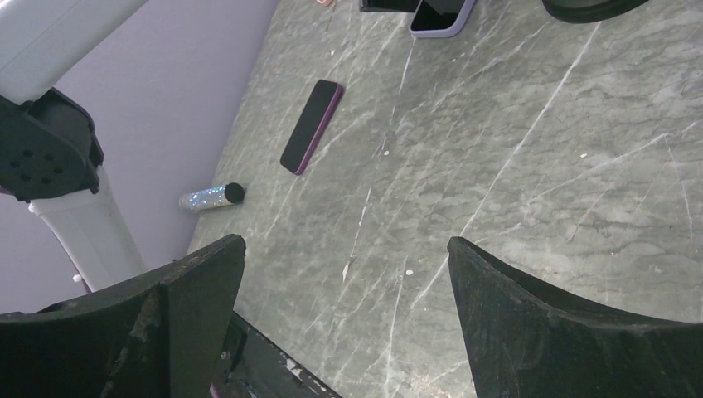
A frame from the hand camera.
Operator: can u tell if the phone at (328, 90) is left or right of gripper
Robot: left
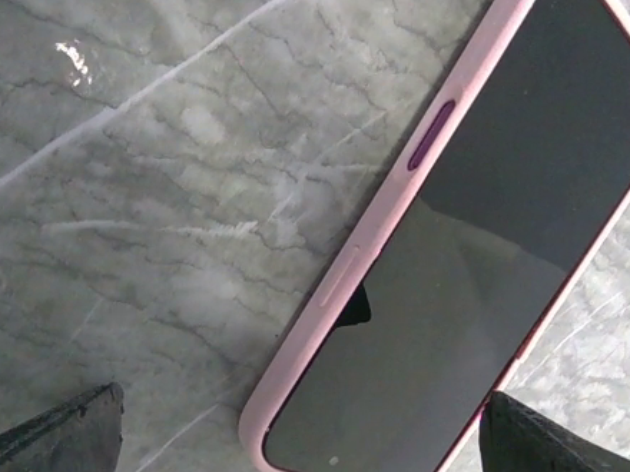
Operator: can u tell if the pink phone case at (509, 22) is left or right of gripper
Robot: right
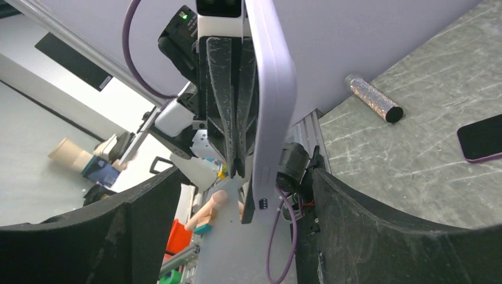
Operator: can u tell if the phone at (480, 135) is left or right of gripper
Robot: right
